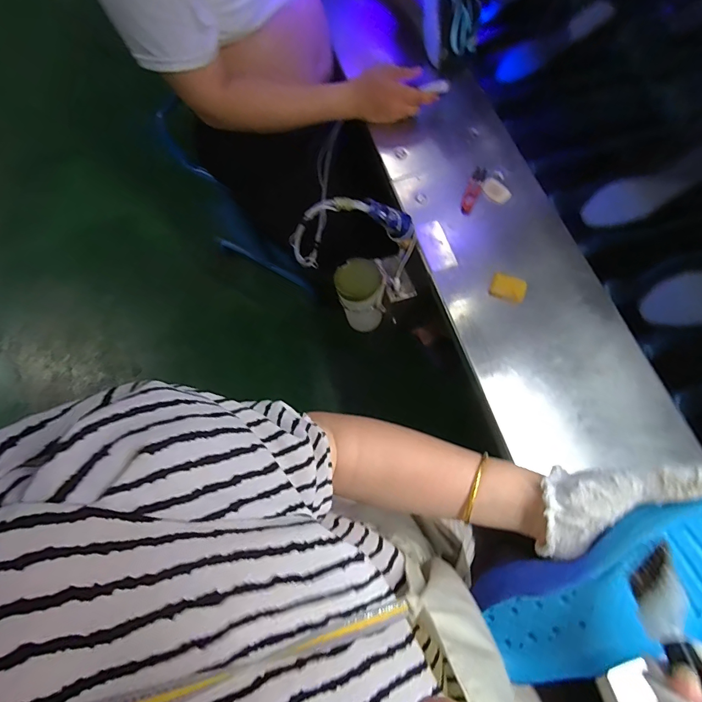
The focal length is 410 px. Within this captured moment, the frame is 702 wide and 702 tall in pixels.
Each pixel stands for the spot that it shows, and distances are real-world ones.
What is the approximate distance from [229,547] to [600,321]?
0.586 meters

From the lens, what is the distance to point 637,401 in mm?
533

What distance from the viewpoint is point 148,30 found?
23.65 inches

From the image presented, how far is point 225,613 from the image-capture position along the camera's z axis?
0.157m

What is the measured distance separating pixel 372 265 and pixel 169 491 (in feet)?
1.867

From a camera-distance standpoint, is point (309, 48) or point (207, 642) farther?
point (309, 48)

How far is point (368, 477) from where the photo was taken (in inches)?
13.76

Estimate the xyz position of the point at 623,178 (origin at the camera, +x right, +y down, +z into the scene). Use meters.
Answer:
(0.487, -0.308, 0.684)

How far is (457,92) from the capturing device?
30.88 inches

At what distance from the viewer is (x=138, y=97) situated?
1416 mm

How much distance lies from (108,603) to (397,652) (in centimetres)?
13.4

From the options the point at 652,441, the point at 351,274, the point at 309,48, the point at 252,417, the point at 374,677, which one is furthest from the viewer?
the point at 309,48

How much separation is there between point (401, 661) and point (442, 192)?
656mm

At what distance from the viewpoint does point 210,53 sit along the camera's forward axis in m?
0.644

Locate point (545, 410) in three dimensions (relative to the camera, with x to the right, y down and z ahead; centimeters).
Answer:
(26.3, 7.9, 54.5)

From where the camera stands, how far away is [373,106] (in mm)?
721

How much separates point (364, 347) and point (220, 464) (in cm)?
111.9

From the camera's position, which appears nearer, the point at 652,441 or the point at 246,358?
the point at 652,441

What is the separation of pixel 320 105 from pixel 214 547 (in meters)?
0.769

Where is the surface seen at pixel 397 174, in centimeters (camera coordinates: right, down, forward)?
(8.4, -31.5, 71.1)

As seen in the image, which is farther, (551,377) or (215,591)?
(551,377)

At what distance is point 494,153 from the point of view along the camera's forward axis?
70.2 centimetres

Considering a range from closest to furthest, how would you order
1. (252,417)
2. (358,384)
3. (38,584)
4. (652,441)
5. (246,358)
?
(38,584) → (252,417) → (652,441) → (358,384) → (246,358)
